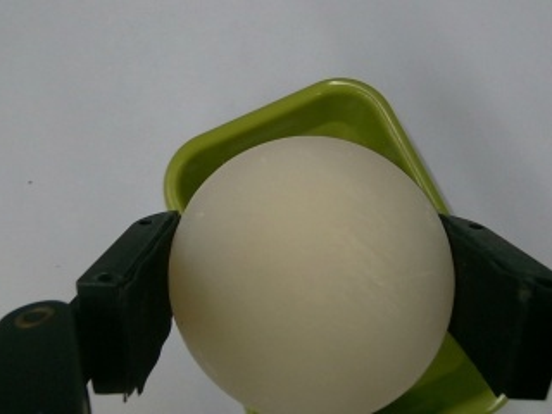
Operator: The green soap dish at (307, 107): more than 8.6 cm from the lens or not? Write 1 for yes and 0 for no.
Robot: 1
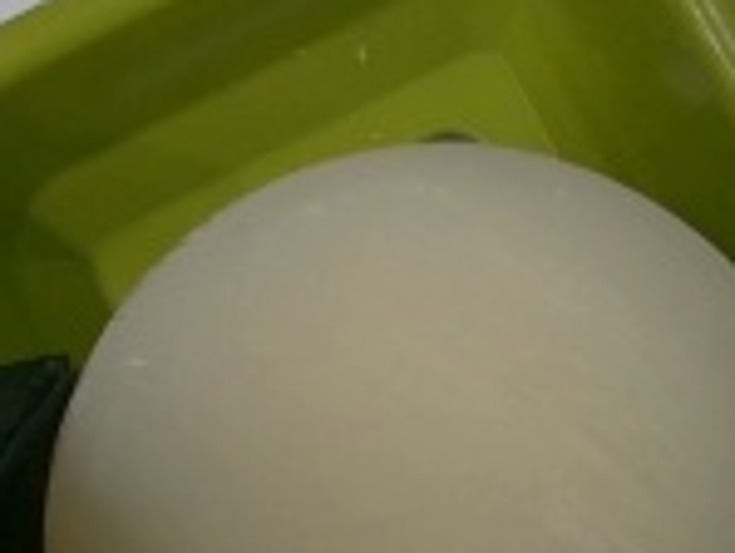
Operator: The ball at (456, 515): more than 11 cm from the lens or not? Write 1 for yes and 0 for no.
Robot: 0
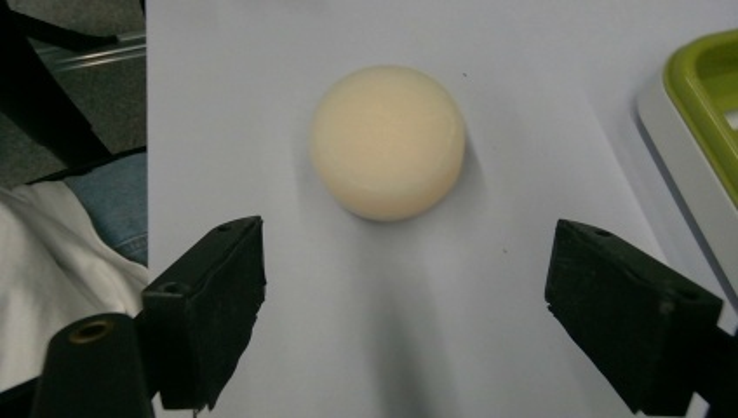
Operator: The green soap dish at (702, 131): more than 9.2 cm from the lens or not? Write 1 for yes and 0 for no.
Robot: 1
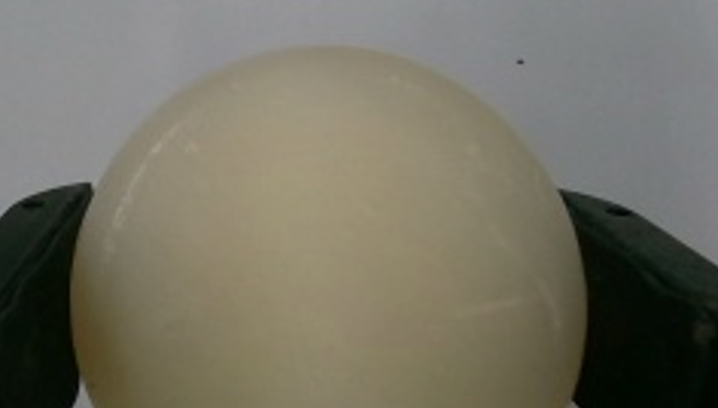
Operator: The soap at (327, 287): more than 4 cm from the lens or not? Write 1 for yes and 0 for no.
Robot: 1
